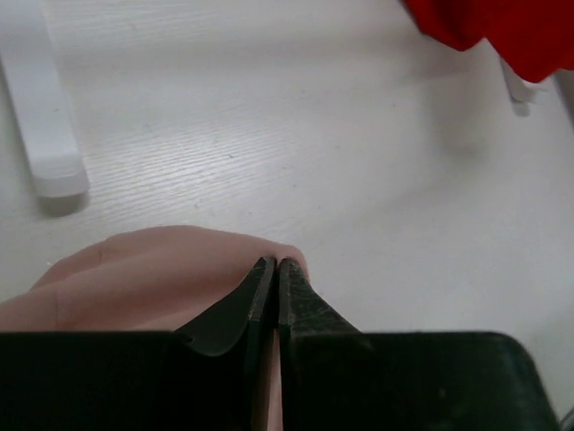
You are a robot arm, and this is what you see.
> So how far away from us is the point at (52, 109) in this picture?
24.5 centimeters
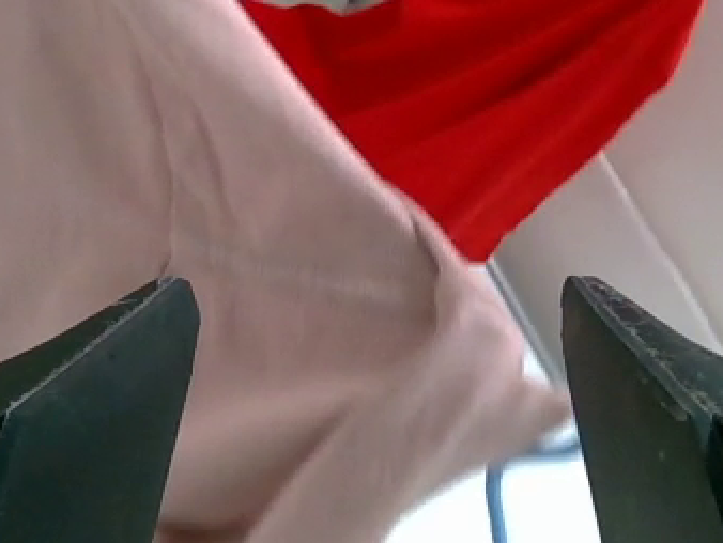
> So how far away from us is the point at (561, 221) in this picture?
83.8 centimeters
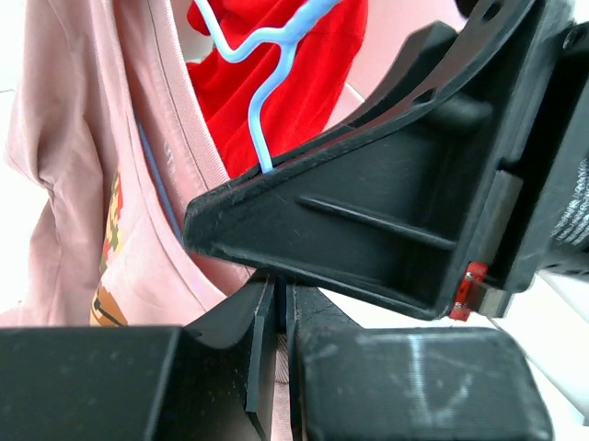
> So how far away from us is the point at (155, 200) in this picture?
18.5 centimeters
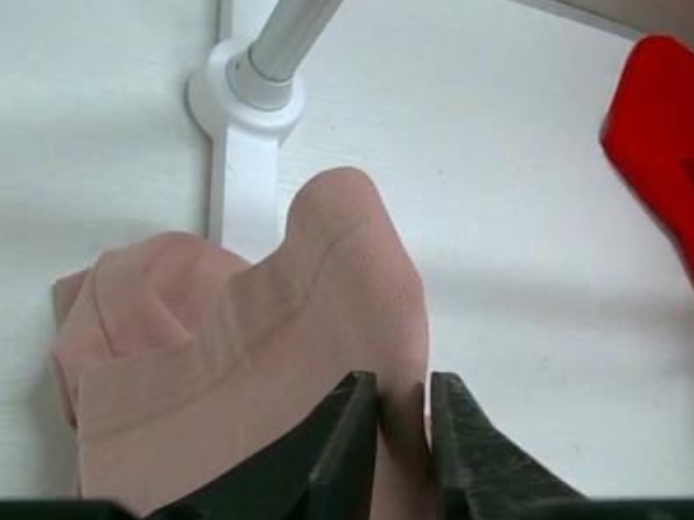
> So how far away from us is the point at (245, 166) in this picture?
36.2 centimeters
